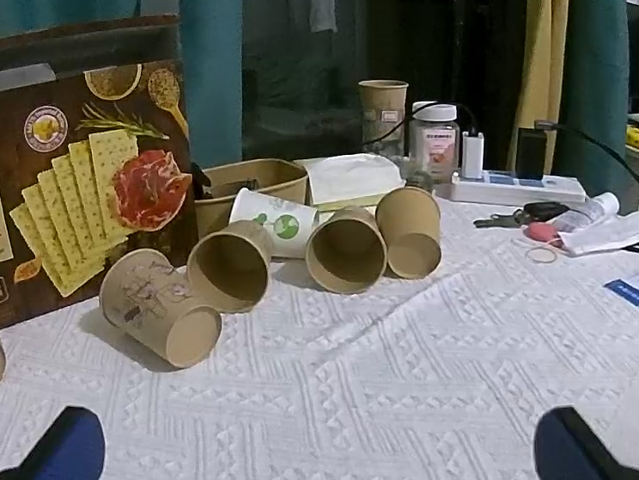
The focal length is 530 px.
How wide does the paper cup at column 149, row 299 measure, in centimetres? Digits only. 6.1
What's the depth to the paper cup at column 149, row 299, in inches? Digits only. 15.2
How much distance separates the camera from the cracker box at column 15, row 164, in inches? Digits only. 16.0
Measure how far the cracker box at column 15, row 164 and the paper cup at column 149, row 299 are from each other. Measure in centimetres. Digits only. 18.0
